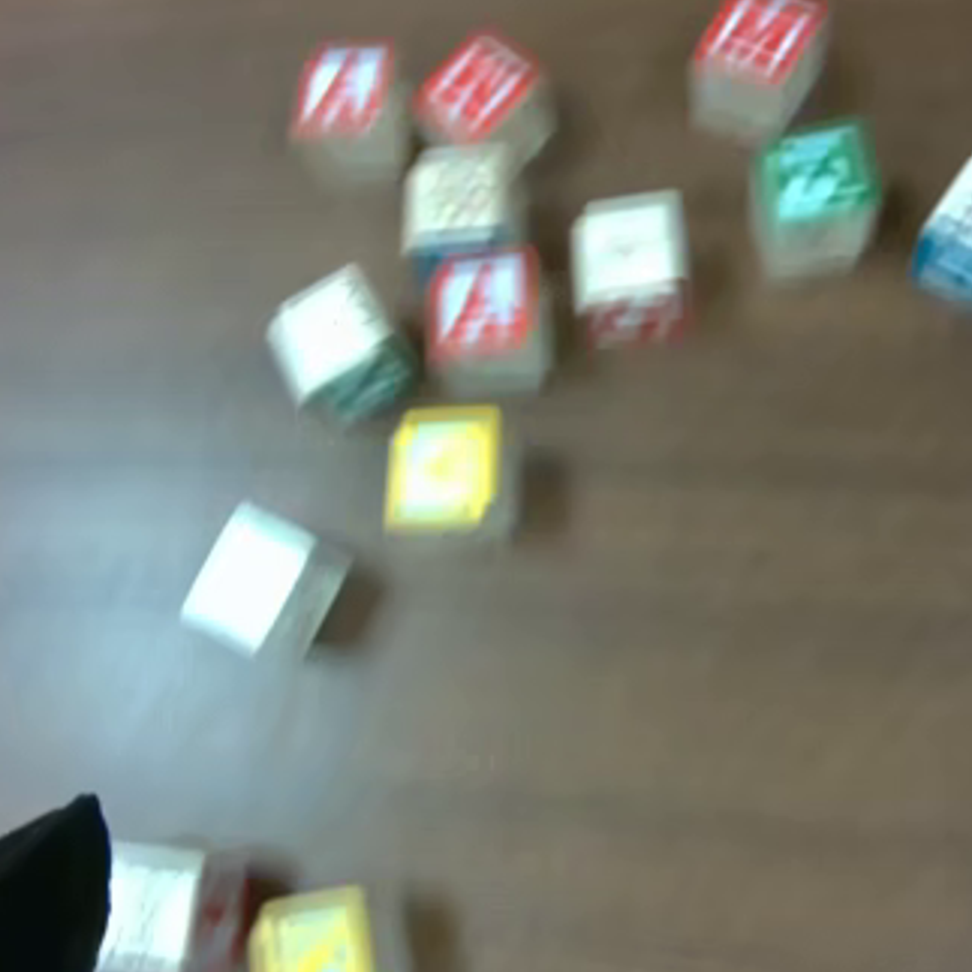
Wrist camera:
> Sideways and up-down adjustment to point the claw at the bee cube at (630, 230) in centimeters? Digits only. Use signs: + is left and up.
[-1.4, 2.4]
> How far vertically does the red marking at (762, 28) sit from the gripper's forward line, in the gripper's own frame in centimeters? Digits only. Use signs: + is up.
8.0
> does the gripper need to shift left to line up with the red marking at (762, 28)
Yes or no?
No.
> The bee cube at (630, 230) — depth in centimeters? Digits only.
29.3
